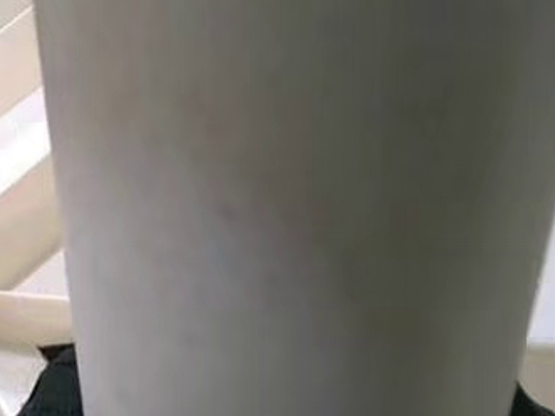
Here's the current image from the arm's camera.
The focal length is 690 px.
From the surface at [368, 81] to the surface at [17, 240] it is two hundred seventeen millimetres.
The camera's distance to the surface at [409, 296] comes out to fifty-three millimetres.
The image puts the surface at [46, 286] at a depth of two hundred twenty-eight millimetres.
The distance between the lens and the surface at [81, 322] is fifty-six millimetres.
